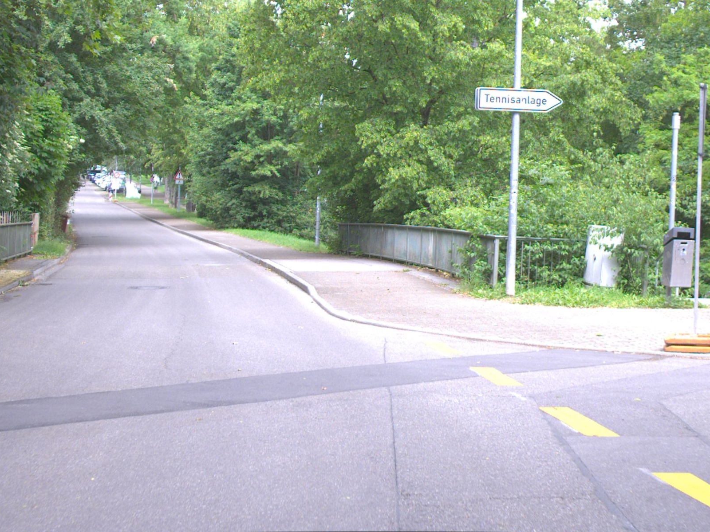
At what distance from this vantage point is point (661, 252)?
24281mm

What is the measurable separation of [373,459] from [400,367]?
532cm

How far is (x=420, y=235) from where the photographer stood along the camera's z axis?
36.9 meters

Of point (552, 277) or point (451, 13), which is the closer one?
point (552, 277)

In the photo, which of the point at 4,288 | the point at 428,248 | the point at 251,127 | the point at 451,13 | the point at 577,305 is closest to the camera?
the point at 577,305

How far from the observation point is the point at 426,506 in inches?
325

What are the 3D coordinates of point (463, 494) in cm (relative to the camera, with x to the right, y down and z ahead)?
(60, 127, 850)

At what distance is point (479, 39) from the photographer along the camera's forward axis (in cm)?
4349

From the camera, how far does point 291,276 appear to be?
32.1 m

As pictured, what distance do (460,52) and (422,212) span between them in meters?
4.38

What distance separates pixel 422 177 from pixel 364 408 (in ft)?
89.8

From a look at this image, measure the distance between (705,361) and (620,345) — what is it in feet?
4.85

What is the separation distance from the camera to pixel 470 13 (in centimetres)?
4005

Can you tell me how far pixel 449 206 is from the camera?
38267 millimetres

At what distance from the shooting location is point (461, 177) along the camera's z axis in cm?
3977

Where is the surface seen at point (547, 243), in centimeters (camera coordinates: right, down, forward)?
(328, -39, 2590)

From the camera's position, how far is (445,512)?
26.1 feet

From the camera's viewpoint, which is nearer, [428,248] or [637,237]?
[637,237]

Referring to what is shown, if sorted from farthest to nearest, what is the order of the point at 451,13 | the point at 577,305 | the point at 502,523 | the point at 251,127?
the point at 251,127 > the point at 451,13 > the point at 577,305 > the point at 502,523

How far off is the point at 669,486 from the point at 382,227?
34455 mm

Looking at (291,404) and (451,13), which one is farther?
(451,13)

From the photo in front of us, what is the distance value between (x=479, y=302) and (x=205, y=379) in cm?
992

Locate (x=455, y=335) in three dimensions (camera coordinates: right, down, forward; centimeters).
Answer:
(123, 84, 1864)
